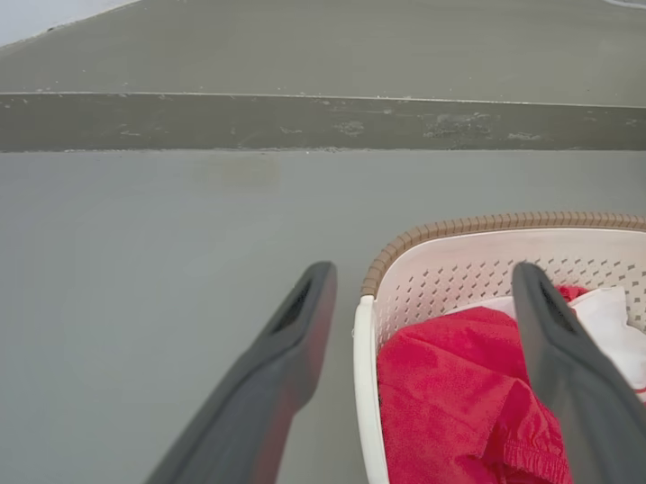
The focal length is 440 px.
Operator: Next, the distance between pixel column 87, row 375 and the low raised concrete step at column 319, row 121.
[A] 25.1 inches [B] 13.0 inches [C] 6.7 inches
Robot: B
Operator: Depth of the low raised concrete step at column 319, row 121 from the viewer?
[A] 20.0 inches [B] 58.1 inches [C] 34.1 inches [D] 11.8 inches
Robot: A
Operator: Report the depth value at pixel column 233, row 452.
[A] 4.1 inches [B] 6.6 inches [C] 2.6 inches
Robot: C
